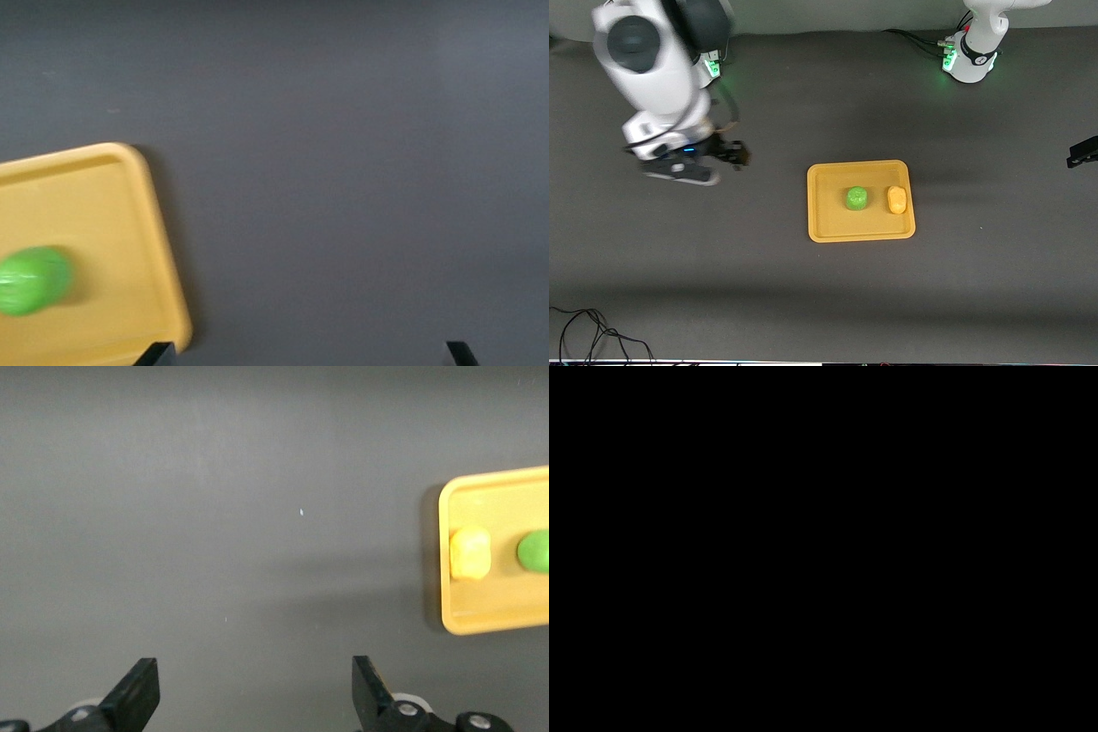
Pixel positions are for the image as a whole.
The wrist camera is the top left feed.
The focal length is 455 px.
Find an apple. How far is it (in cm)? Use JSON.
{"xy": [27, 280], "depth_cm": 48.4}
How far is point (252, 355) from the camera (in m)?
0.574
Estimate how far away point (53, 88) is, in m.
0.513
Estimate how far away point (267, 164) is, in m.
0.544
